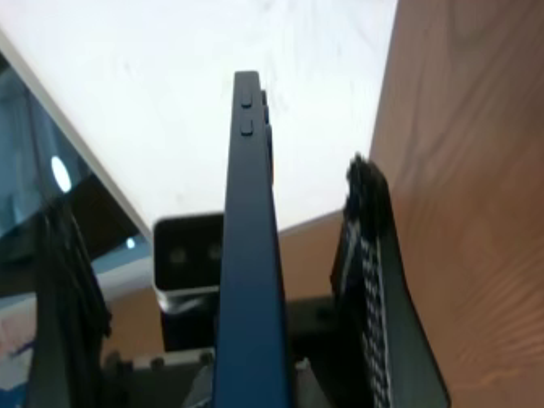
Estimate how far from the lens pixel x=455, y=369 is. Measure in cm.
Roughly 75.1 cm
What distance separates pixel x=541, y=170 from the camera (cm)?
Roughly 40.3 cm
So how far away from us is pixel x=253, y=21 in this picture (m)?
Roughly 0.490 m
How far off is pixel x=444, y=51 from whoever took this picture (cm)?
Roughly 48.1 cm
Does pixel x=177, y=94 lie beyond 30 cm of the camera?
Yep
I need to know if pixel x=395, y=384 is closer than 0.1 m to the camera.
Nope
